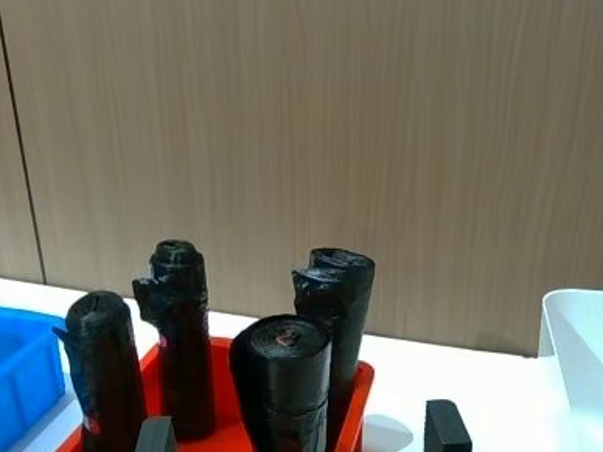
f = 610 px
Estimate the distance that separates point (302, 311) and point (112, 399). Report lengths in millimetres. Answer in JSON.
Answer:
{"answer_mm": 137}
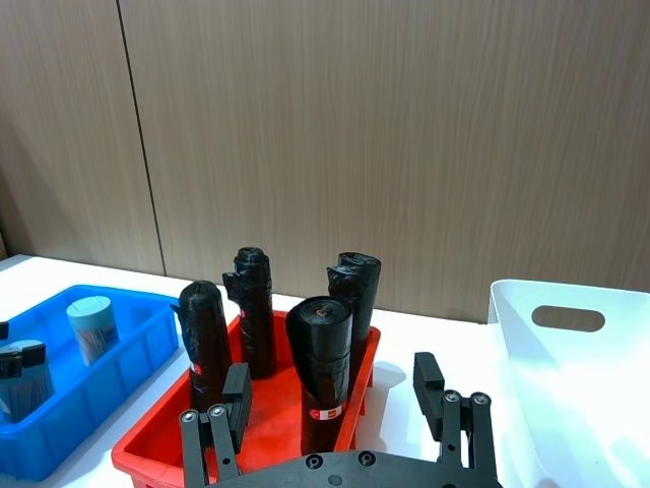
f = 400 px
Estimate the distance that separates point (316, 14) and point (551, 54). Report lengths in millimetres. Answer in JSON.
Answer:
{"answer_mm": 293}
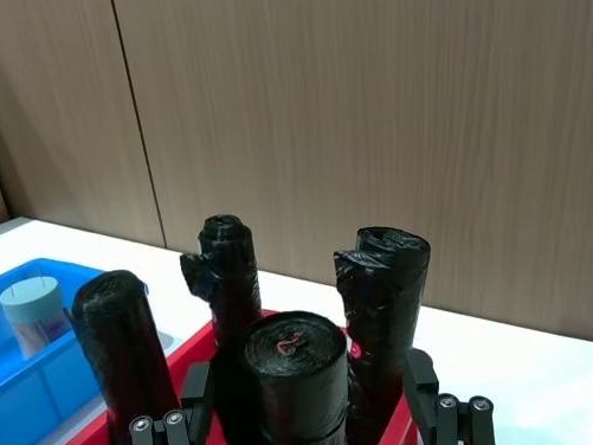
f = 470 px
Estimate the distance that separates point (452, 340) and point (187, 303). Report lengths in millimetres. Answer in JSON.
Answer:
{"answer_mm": 301}
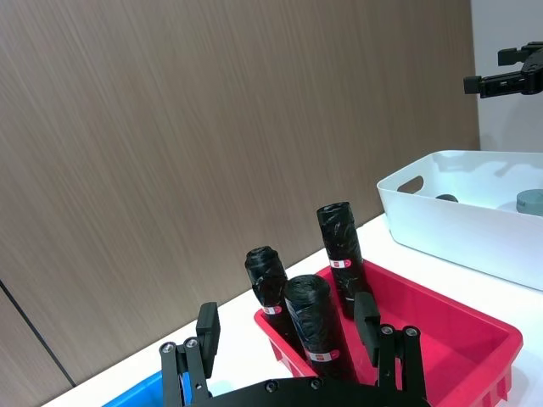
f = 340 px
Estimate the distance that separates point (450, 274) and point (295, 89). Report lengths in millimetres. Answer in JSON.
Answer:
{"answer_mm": 395}
